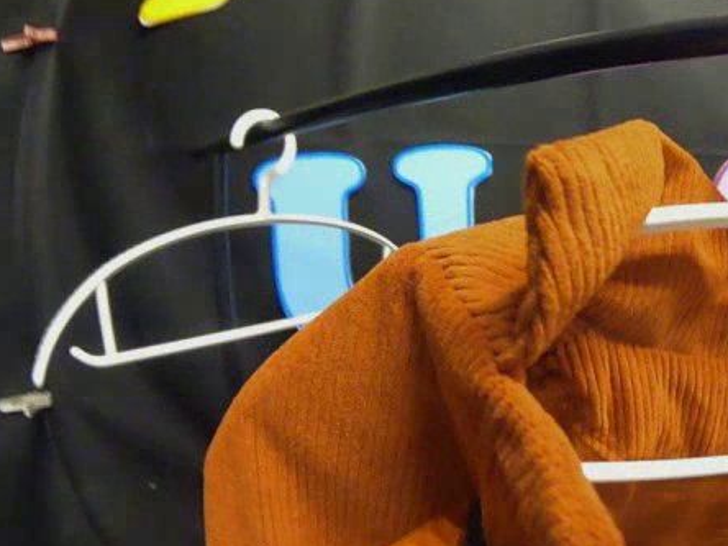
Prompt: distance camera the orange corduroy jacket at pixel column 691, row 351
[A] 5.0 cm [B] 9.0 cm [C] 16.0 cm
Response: [C] 16.0 cm

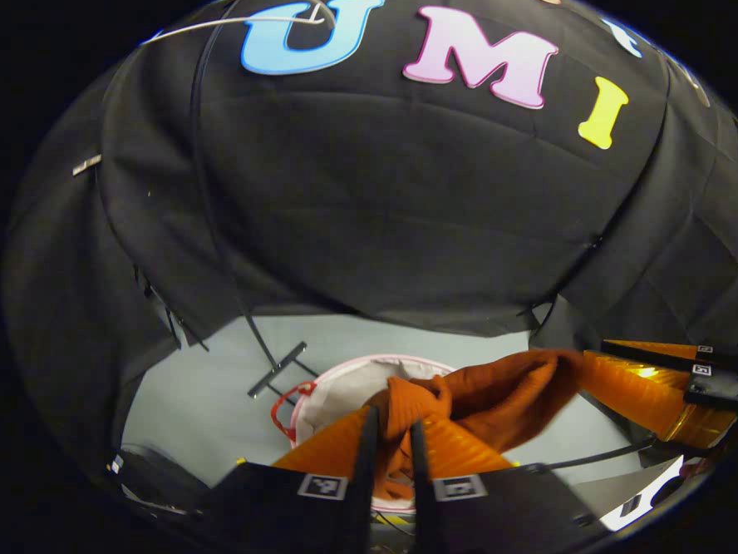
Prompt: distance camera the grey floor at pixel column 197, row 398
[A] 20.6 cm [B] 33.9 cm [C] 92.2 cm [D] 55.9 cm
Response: [C] 92.2 cm

